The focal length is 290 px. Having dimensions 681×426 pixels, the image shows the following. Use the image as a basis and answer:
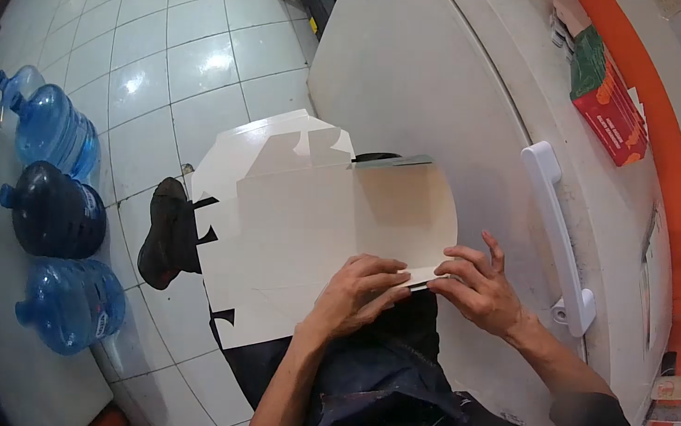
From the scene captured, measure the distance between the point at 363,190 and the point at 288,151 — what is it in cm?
12.4

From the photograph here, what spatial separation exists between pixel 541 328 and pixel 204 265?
505 mm

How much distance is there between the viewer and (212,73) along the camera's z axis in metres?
0.971

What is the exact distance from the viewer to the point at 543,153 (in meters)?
0.279

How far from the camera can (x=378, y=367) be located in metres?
0.360

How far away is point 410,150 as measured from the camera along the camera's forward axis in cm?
55.9

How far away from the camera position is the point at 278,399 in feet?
1.001

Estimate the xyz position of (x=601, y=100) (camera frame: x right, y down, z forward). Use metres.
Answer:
(0.357, -0.155, 0.248)

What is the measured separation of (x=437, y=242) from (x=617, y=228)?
0.999 feet

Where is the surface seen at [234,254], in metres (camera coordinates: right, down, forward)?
(-0.165, 0.065, 0.418)

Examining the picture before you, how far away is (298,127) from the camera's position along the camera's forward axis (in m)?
0.412

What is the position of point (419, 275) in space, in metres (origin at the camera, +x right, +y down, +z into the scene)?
(0.109, 0.089, 0.383)

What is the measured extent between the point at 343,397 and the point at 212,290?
0.262 meters

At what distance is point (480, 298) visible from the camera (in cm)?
29.8

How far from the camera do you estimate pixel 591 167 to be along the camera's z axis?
280mm

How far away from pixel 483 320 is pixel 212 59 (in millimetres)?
1243

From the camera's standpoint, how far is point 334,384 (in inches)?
13.69

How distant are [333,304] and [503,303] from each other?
0.702 feet
